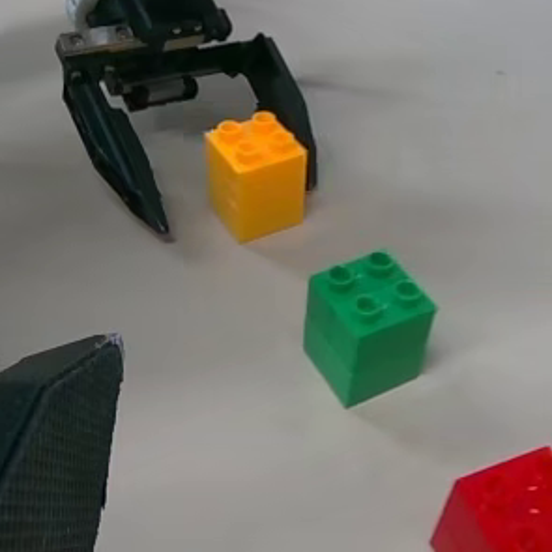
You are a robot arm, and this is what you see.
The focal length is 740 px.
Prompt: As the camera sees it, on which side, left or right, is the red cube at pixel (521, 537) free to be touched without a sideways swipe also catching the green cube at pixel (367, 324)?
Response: right

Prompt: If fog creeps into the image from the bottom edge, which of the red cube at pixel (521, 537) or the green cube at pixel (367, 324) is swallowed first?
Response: the red cube

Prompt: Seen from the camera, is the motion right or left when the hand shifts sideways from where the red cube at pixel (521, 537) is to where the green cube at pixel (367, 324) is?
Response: left

